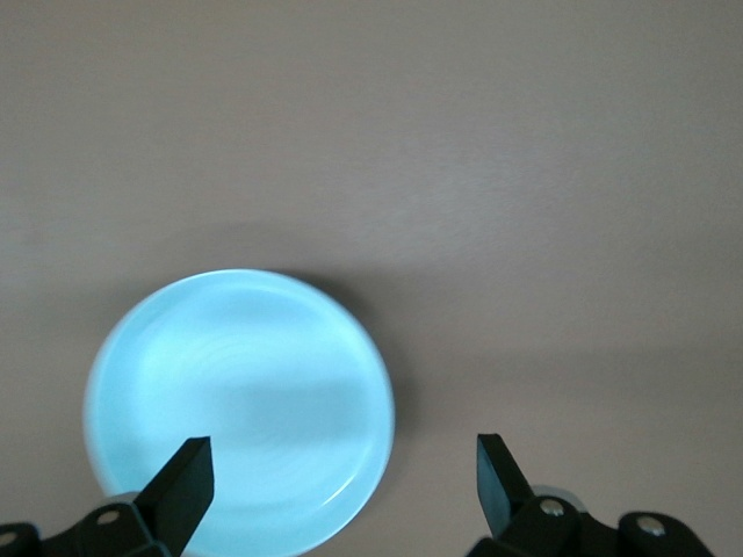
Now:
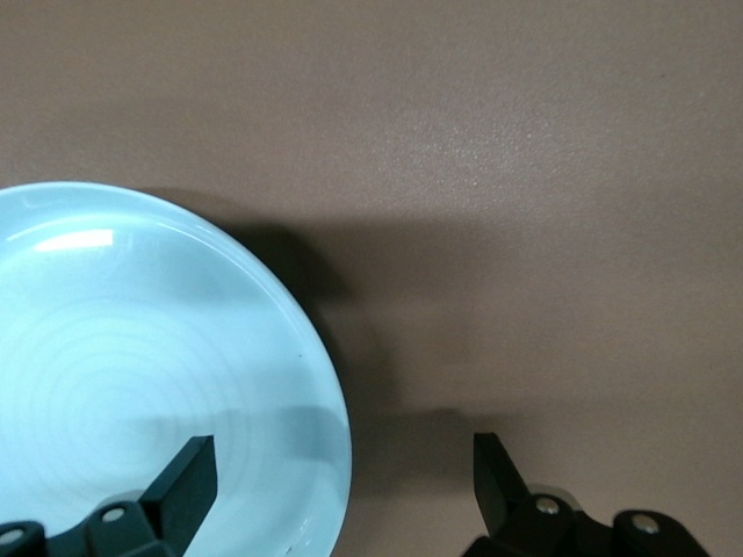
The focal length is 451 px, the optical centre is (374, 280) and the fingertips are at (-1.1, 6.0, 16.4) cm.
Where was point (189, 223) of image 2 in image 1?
[285, 287]
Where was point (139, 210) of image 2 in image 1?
[251, 280]
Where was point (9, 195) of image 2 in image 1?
[175, 286]
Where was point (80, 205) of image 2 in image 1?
[215, 283]
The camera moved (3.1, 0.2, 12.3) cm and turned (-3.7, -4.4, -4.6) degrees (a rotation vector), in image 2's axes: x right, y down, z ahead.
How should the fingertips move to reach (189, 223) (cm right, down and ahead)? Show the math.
Same point in image 1: (285, 287)
Lens distortion: small
Without the rotation = (285, 287) rotated by (3.7, 4.4, 4.6) degrees = (321, 252)
Disparity in x = 321 - 189 = 132 px
Pixels from centre = 321 - 374 = -53 px
Depth = (focal length * move right - pixels from centre * move ahead) / disparity = (451 * 3.1 - (-53) * 12.3) / 132 = (1398.1 - (-651.9)) / 132 = 2050 / 132 = 15.5 cm
Right of the camera = (x - centre x) * depth / focal length = (189 - 374) * 15.5 / 451 = -6.4 cm
Down from the camera = (y - centre y) * depth / focal length = (223 - 280) * 15.5 / 451 = -2.0 cm
Offset = (right, down, depth) - fingertips = (-6.4, -2.0, 15.5) - (-1.1, 6.0, 16.4) = (-5.3, -8.0, -0.9) cm
Is that point where the fingertips would close? no
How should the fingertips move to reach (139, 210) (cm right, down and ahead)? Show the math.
Same point in image 1: (251, 280)
Lens distortion: small
Without the rotation = (251, 280) rotated by (3.7, 4.4, 4.6) degrees = (289, 243)
Disparity in x = 289 - 139 = 150 px
Pixels from centre = 289 - 374 = -85 px
Depth = (focal length * move right - pixels from centre * move ahead) / disparity = (451 * 3.1 - (-85) * 12.3) / 150 = (1398.1 - (-1045.5)) / 150 = 2443.6 / 150 = 16.3 cm
Right of the camera = (x - centre x) * depth / focal length = (139 - 374) * 16.3 / 451 = -8.5 cm
Down from the camera = (y - centre y) * depth / focal length = (210 - 280) * 16.3 / 451 = -2.5 cm
Offset = (right, down, depth) - fingertips = (-8.5, -2.5, 16.3) - (-1.1, 6.0, 16.4) = (-7.4, -8.5, -0.1) cm
Is that point where the fingertips would close? no
